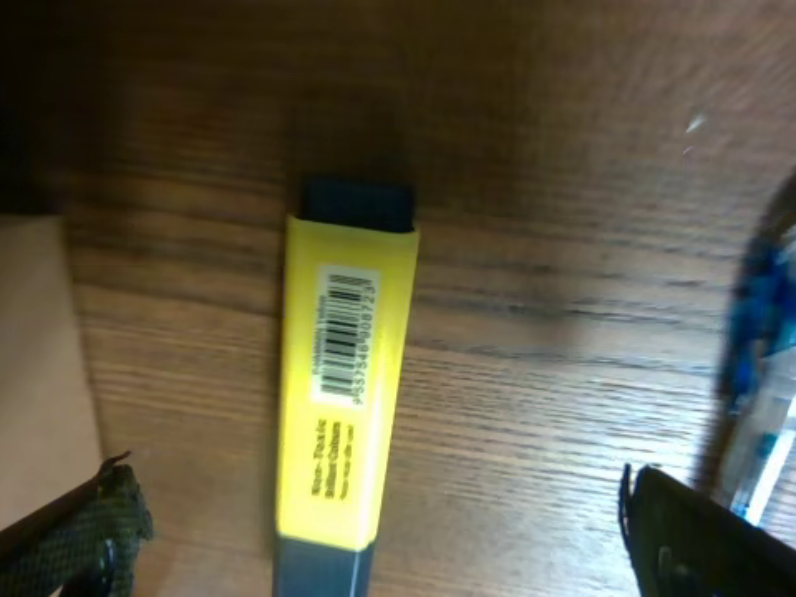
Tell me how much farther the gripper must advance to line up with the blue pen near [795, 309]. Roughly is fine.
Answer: Still 2 cm.
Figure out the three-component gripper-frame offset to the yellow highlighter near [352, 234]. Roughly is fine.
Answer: Looks like 1 cm left, 4 cm up and 3 cm forward.
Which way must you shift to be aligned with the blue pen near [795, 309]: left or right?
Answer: From what I can see, right.
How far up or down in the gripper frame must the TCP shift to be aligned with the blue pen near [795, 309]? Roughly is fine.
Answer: It's 3 cm up.
